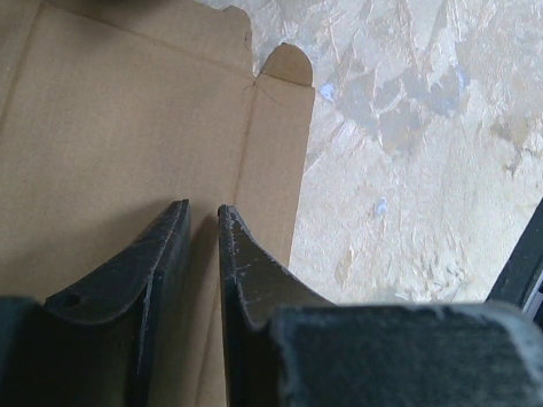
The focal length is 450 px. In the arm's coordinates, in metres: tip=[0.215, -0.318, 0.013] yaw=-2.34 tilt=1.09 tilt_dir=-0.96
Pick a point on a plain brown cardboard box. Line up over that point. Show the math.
Plain brown cardboard box: pixel (29, 128)
Spot straight below the gripper: (196, 216)
Offset right in the image ~ -0.056 m
Offset up in the image ~ 0.025 m
Image right, in the arm's axes = (cos(yaw), sin(yaw)) = (cos(-2.34), sin(-2.34)) = (-0.696, -0.718)
Image up, in the arm's axes = (-sin(yaw), cos(yaw)) = (0.718, -0.696)
Move = offset right * image right + offset up * image up = -0.056 * (-0.696, -0.718) + 0.025 * (0.718, -0.696) = (0.057, 0.023) m
New position = tip + move = (0.215, -0.318) + (0.057, 0.023) = (0.272, -0.295) m
Distance to move = sqrt(0.057**2 + 0.023**2) = 0.061 m
Already lined up (within 0.02 m)? 0.061 >= 0.02, so no
